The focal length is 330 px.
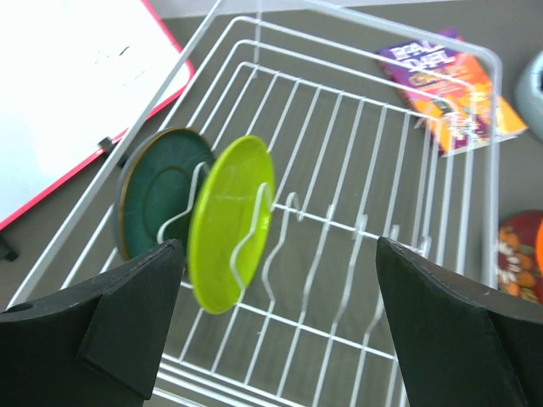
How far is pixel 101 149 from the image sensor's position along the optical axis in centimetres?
36.7

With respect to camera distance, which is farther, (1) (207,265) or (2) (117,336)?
(1) (207,265)

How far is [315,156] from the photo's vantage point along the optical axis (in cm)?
41.3

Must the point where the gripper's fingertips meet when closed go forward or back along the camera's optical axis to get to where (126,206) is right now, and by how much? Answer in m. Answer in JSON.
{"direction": "forward", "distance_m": 0.089}

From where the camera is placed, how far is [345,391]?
11.87 inches

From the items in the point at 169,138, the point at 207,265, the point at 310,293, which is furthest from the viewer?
the point at 310,293

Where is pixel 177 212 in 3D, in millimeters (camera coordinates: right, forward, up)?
(-84, 283, -7)

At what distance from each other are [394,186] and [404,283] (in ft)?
1.02

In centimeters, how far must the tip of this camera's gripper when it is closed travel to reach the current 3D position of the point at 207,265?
10.4

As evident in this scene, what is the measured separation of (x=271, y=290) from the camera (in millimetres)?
337

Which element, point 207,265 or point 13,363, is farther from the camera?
point 207,265

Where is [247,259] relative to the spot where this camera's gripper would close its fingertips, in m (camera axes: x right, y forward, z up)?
(-0.027, 0.158, -0.033)

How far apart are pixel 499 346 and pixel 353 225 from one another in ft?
1.03

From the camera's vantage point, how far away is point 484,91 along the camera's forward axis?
1.550 ft

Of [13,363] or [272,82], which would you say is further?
[272,82]

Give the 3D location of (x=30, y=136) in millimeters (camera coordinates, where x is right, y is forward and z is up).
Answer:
(-248, 331, 68)

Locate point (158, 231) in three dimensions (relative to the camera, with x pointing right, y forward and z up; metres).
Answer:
(-0.094, 0.266, -0.022)

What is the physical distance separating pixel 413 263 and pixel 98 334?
3.74 inches

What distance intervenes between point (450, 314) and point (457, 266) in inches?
12.31

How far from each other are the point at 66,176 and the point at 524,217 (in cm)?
52.0

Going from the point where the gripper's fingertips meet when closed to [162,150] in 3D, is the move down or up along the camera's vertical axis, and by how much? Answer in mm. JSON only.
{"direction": "up", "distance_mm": 62}

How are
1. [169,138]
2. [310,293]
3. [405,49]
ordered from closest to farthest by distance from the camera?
[169,138]
[310,293]
[405,49]

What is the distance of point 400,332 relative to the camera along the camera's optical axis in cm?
11.8

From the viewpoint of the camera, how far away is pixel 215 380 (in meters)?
0.30

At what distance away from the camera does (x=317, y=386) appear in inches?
11.83

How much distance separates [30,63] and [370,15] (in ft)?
1.63

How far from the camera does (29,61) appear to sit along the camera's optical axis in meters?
0.33
